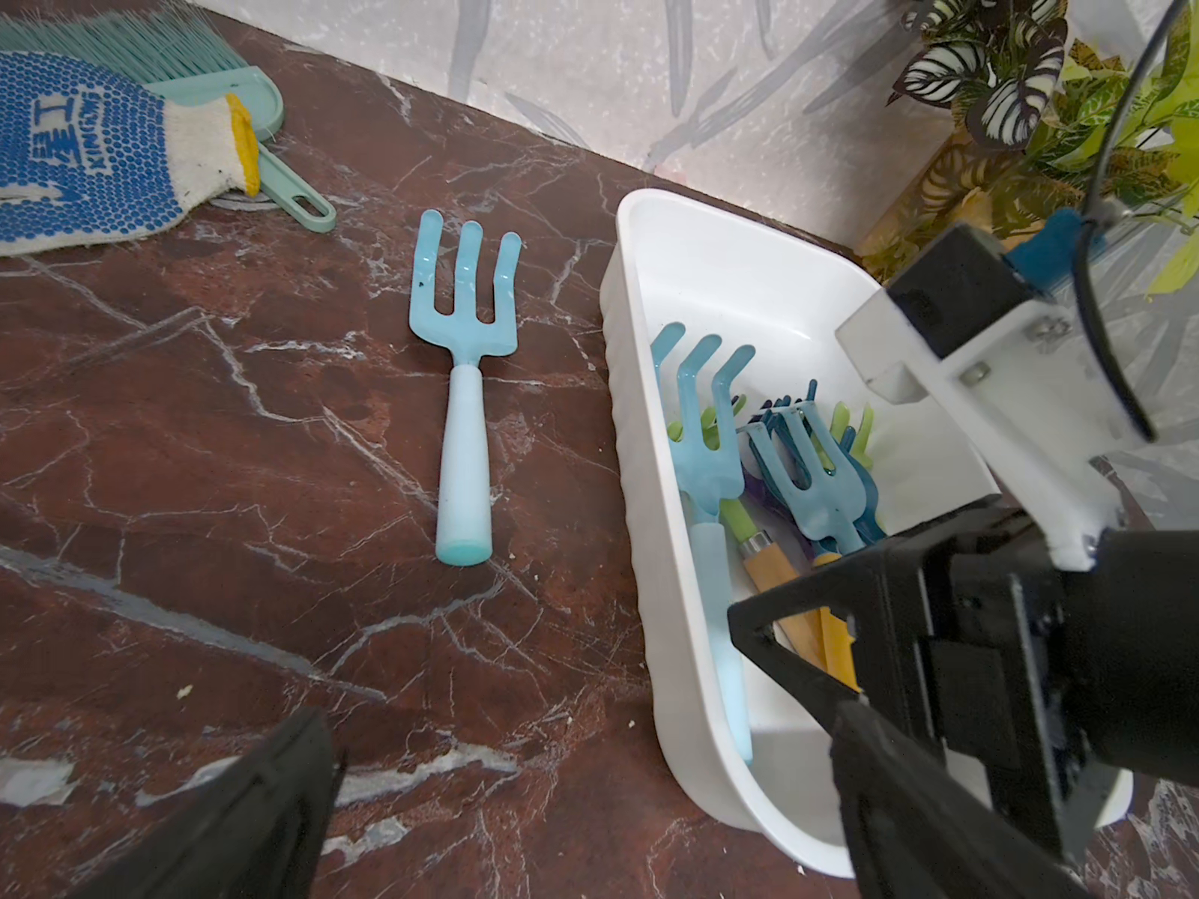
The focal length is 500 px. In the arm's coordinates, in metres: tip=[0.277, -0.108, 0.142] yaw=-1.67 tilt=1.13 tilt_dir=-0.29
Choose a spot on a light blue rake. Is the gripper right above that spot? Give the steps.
Light blue rake: pixel (708, 481)
Going straight down, the gripper lands at: (451, 785)
Offset right in the image ≈ 0.113 m
Offset up in the image ≈ 0.132 m
Image right, in the arm's axes = (cos(yaw), sin(yaw)) = (cos(-1.67), sin(-1.67)) = (-0.099, -0.995)
Image up, in the arm's axes = (-sin(yaw), cos(yaw)) = (0.995, -0.099)
Move = offset right · image right + offset up · image up = 0.113 · (-0.099, -0.995) + 0.132 · (0.995, -0.099) = (0.120, -0.126) m
New position = tip + move = (0.277, -0.108) + (0.120, -0.126) = (0.397, -0.234) m
Distance to move = √(0.120² + (-0.126)²) = 0.174 m
Lined up (within 0.02 m)? 0.174 ≥ 0.02, so no
